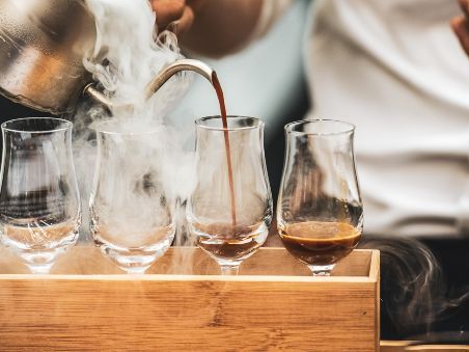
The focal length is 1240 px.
Query: Distance of the pouring spout from the lens? Tell me briefly.
Result: Estimated at 939 mm.
Query: Give the 3D distance separating the stainless steel pitcher @ 44,36 and the pouring spout @ 176,70. Tell me briefly.
Result: Roughly 104 mm.
